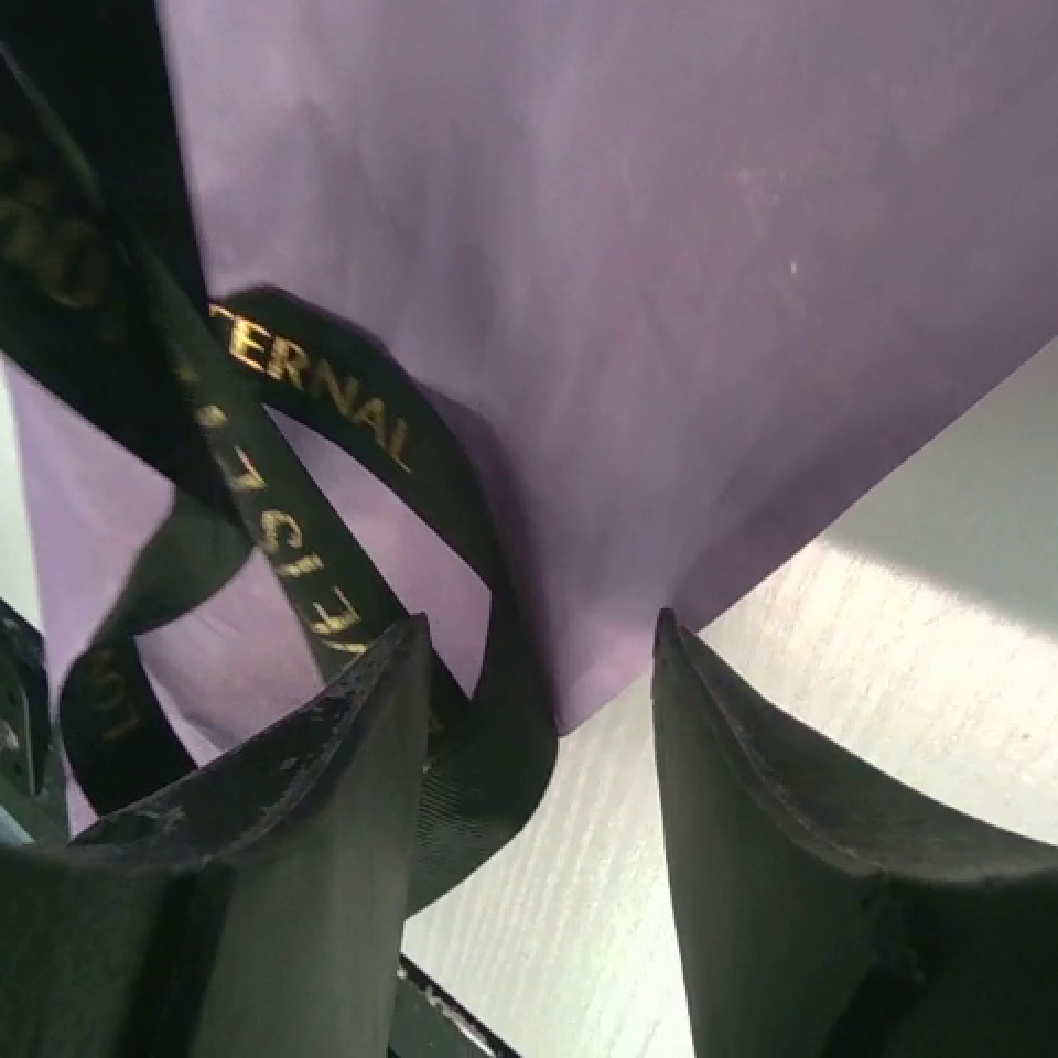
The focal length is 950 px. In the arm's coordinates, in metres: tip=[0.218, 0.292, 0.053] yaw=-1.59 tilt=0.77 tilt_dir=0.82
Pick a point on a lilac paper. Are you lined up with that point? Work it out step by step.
Lilac paper: pixel (708, 230)
Spot straight below the gripper: (610, 588)
Gap right in the image ≈ 0.014 m
Gap up in the image ≈ 0.061 m
Image right, in the arm's axes = (cos(yaw), sin(yaw)) = (cos(-1.59), sin(-1.59)) = (-0.019, -1.000)
Image up, in the arm's axes = (-sin(yaw), cos(yaw)) = (1.000, -0.019)
Move = gap right × image right + gap up × image up = 0.014 × (-0.019, -1.000) + 0.061 × (1.000, -0.019) = (0.061, -0.015) m
Goal = tip + move = (0.218, 0.292) + (0.061, -0.015) = (0.279, 0.277) m
Length of the move = √(0.061² + (-0.015)²) = 0.063 m
Lined up (within 0.02 m)? 0.063 ≥ 0.02, so no
